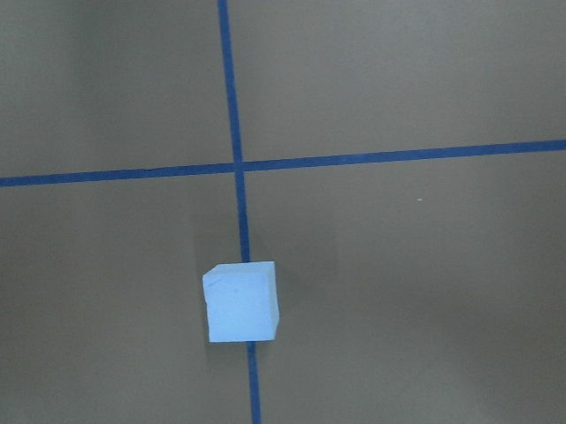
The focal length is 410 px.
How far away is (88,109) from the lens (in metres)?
0.32

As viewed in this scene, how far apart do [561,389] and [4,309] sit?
1.511 feet

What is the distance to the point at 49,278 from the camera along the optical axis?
1.104 ft

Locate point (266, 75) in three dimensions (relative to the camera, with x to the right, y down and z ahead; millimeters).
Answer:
(-12, -101, 306)

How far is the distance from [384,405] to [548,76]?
0.919 feet

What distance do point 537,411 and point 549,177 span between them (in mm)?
185

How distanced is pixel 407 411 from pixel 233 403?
14.3cm

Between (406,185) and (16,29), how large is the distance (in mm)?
324

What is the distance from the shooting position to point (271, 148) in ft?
1.01

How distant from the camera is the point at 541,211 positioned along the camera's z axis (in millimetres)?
299

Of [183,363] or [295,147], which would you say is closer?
[295,147]

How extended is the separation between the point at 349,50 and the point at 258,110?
0.08 m

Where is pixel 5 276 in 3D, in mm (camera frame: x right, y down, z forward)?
(-233, 55, 341)

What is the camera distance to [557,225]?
11.80 inches

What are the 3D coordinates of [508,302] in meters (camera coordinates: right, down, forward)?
(0.170, 0.069, 0.307)

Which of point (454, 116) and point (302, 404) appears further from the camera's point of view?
point (302, 404)

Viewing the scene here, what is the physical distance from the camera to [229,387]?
0.34 metres

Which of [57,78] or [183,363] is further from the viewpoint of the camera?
[183,363]

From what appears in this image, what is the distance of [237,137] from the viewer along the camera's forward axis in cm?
31.1

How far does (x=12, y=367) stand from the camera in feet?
1.17

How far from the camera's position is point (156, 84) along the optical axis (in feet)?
1.03
